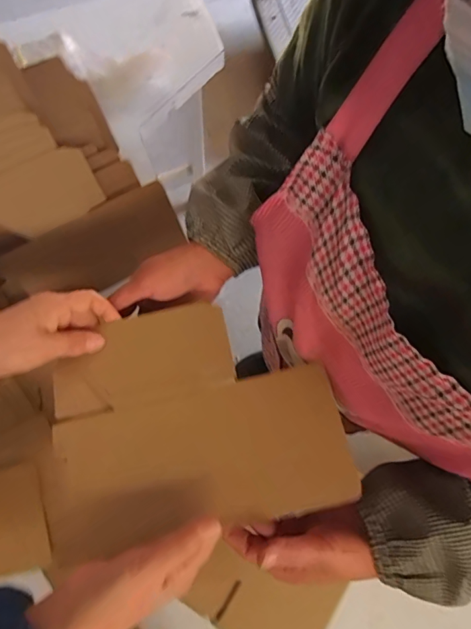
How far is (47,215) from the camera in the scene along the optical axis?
0.60 metres

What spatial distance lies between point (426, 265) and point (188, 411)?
0.780ft

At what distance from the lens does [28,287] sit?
0.60m

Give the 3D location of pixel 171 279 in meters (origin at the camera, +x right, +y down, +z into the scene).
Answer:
(-0.063, -0.034, 0.421)

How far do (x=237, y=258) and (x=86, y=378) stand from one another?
7.20 inches

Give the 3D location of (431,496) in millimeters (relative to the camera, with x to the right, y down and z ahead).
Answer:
(156, 145, 345)

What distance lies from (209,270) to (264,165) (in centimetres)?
11.5

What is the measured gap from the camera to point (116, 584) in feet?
0.98

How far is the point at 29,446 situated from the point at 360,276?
0.43 metres

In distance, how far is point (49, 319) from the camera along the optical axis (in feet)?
1.27

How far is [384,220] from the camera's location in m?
0.25

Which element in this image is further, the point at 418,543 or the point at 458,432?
the point at 418,543

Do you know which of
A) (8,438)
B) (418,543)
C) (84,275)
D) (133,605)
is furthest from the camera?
(84,275)

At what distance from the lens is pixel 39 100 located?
624 mm

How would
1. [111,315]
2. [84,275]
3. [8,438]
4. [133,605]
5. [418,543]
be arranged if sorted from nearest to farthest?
[133,605]
[418,543]
[111,315]
[8,438]
[84,275]

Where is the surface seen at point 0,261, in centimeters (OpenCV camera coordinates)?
(-31.0, -7.0, 57.1)

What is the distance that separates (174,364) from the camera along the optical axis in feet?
1.32

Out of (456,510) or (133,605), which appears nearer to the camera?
(133,605)

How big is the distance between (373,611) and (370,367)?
1.370 feet

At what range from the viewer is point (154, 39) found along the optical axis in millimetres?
776

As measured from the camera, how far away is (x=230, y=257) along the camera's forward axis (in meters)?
0.43

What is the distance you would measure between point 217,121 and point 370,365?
1860 millimetres
